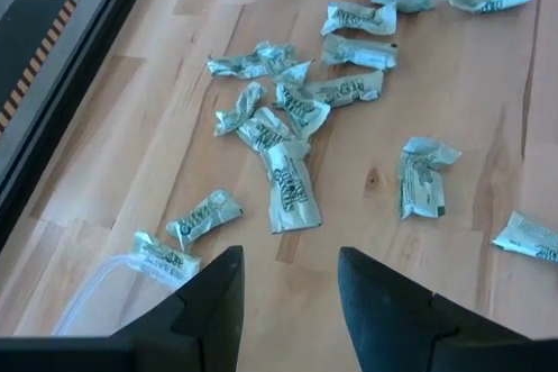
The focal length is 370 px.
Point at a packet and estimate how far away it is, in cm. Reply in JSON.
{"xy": [427, 155], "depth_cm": 22.4}
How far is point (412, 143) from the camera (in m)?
0.227
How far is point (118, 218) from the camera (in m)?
0.281
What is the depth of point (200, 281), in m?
0.080
